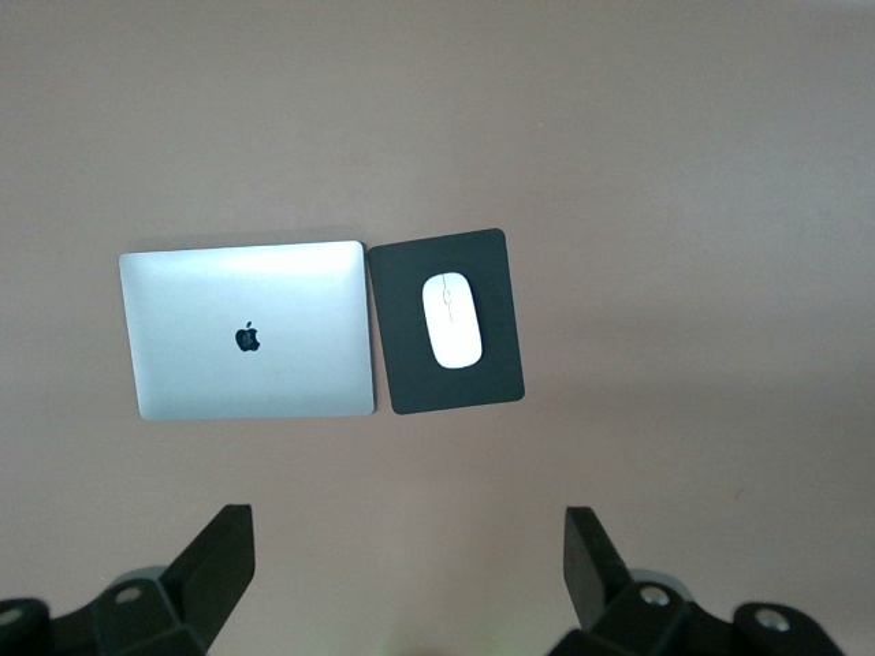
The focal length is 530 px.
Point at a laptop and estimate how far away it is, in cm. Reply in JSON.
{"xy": [253, 331], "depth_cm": 64.6}
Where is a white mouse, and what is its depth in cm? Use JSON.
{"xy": [447, 301], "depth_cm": 61.8}
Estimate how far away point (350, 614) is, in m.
0.702
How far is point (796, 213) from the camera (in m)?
0.600
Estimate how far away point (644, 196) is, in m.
0.606
